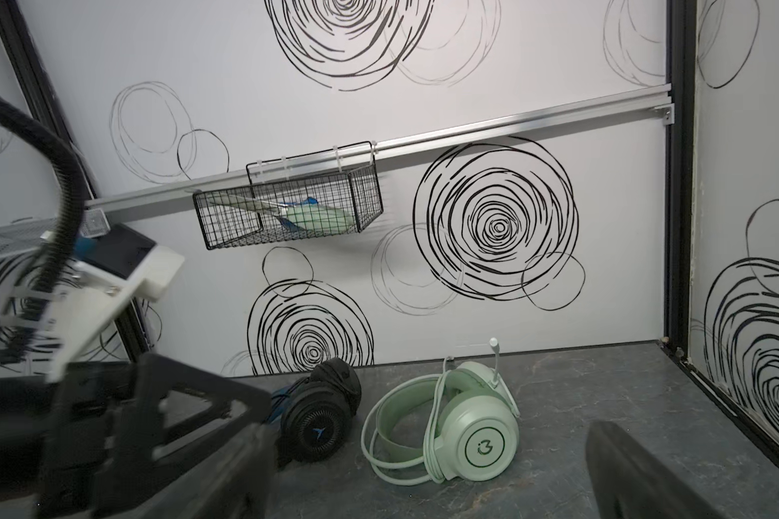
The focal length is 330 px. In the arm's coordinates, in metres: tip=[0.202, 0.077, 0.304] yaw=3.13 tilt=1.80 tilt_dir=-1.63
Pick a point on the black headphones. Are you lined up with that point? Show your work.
Black headphones: pixel (315, 406)
Spot straight below the gripper: below the image
Gap right in the image ≈ -0.200 m
Gap up in the image ≈ 0.338 m
Image right, in the arm's axes = (cos(yaw), sin(yaw)) = (cos(3.13), sin(3.13)) = (-1.000, 0.012)
Image up, in the arm's axes = (-sin(yaw), cos(yaw)) = (-0.012, -1.000)
Move = gap right * image right + gap up * image up = -0.200 * (-1.000, 0.012) + 0.338 * (-0.012, -1.000) = (0.196, -0.340) m
New position = tip + move = (0.202, 0.077) + (0.196, -0.340) = (0.398, -0.263) m
Length of the move = sqrt(0.196^2 + (-0.340)^2) = 0.392 m
Lined up (within 0.02 m)? 0.392 >= 0.02, so no
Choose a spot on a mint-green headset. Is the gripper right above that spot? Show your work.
Mint-green headset: pixel (471, 437)
Spot straight below the gripper: below the image
Gap right in the image ≈ 0.011 m
Gap up in the image ≈ 0.264 m
Image right, in the arm's axes = (cos(yaw), sin(yaw)) = (cos(3.13), sin(3.13)) = (-1.000, 0.012)
Image up, in the arm's axes = (-sin(yaw), cos(yaw)) = (-0.012, -1.000)
Move = gap right * image right + gap up * image up = 0.011 * (-1.000, 0.012) + 0.264 * (-0.012, -1.000) = (-0.014, -0.264) m
New position = tip + move = (0.202, 0.077) + (-0.014, -0.264) = (0.188, -0.187) m
Length of the move = sqrt((-0.014)^2 + (-0.264)^2) = 0.264 m
Lined up (within 0.02 m)? 0.264 >= 0.02, so no
